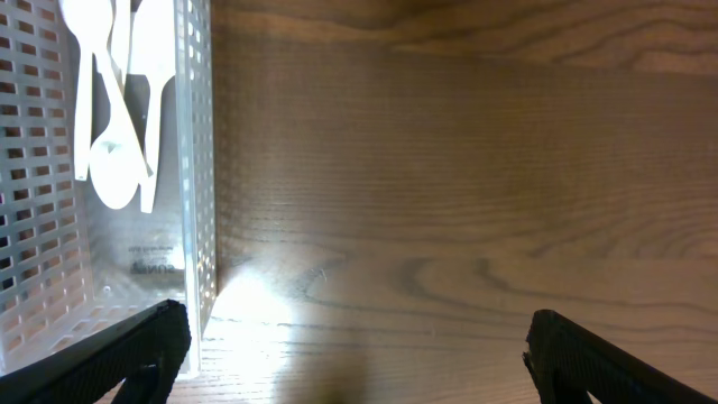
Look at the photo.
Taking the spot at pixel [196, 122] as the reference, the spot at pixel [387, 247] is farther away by 92 mm.
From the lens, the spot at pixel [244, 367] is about 341 mm away.
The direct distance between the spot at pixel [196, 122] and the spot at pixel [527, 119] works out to 274 mm.
